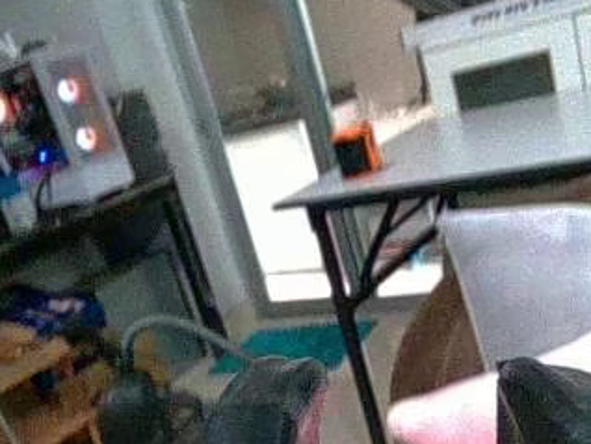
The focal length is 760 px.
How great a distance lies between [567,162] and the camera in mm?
1042

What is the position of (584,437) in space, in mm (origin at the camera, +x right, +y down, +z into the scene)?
(28, 21, 70)

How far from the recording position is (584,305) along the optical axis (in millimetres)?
699

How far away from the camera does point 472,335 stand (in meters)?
0.803

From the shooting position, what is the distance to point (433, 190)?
1.164 m

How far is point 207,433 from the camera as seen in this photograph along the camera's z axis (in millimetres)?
76

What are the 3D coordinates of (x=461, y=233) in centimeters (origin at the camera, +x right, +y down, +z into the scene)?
(17.5, 1.3, 79.2)

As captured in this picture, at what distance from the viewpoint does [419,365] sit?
0.835 metres

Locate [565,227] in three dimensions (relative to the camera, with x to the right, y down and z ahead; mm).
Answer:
(270, 6, 745)

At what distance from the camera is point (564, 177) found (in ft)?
3.454

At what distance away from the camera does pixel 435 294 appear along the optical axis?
88.1cm

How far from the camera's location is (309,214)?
1.318 meters
